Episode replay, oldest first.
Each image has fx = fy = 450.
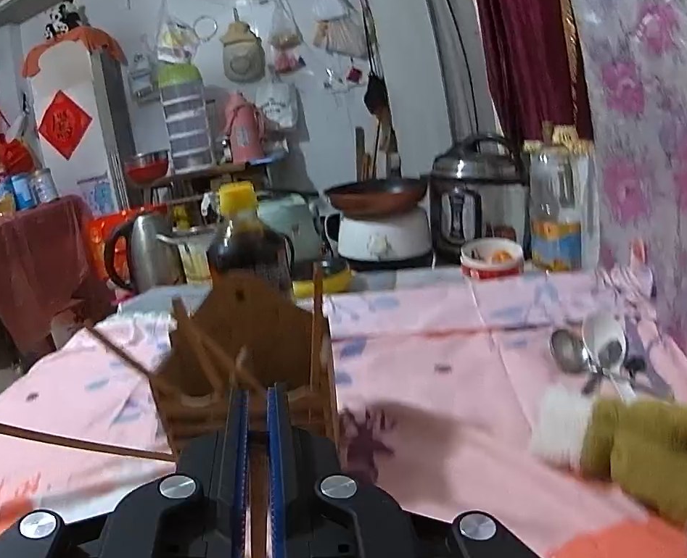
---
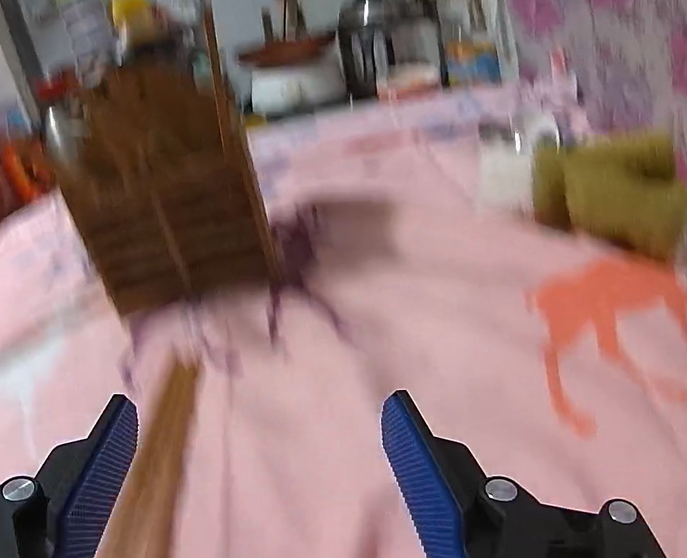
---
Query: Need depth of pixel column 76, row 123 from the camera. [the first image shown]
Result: Approximately 219 cm
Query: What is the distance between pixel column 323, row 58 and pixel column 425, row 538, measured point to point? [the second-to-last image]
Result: Approximately 262 cm
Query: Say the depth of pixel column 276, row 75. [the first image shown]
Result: Approximately 239 cm
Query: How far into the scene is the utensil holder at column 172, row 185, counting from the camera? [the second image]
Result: Approximately 30 cm
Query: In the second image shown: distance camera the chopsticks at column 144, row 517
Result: Approximately 19 cm
